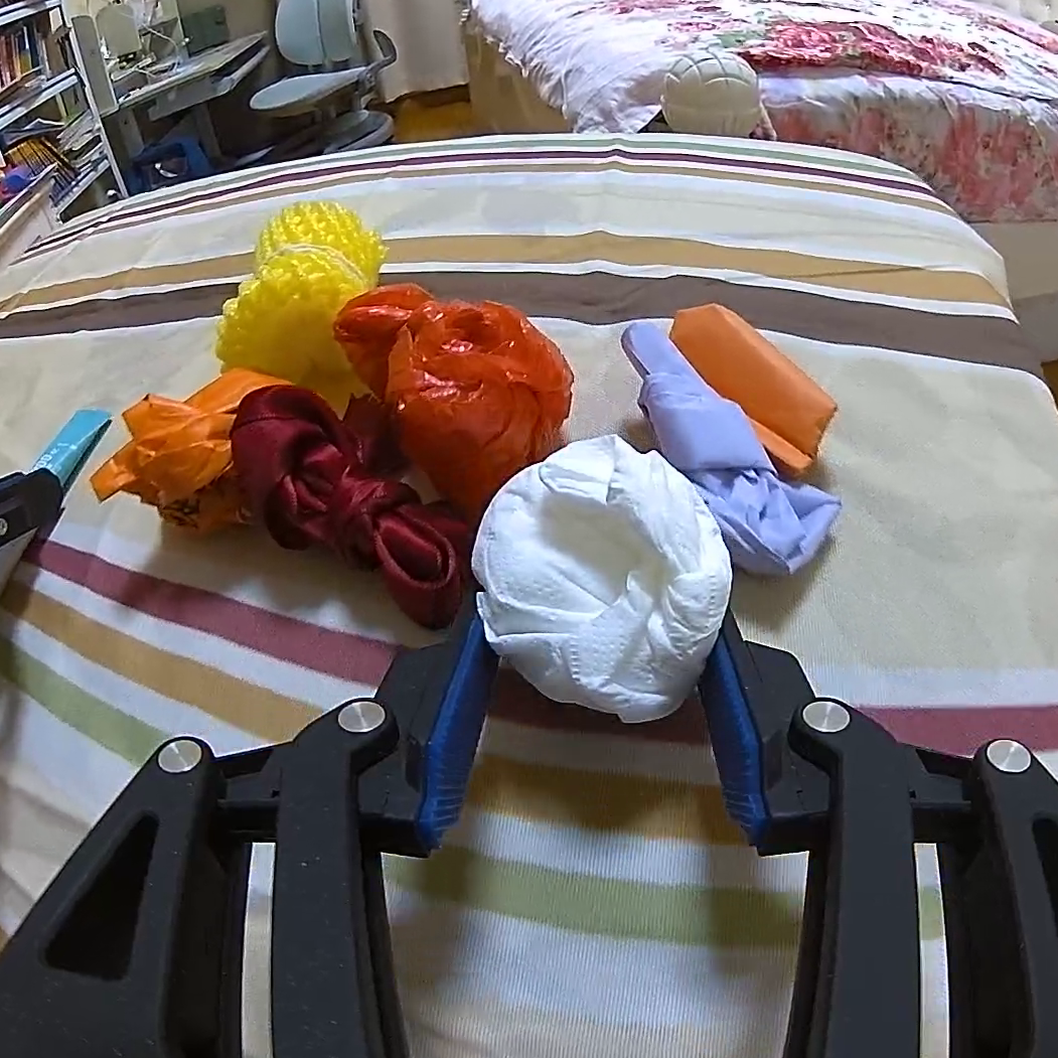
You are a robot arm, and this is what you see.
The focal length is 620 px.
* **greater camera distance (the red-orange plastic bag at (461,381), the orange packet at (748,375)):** the orange packet
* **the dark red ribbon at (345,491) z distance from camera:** 13.3 centimetres
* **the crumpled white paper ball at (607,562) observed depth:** 10.1 centimetres
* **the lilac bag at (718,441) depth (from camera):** 14.1 centimetres
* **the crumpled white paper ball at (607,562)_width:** 4.5 centimetres
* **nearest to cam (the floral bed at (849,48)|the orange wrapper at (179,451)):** the orange wrapper
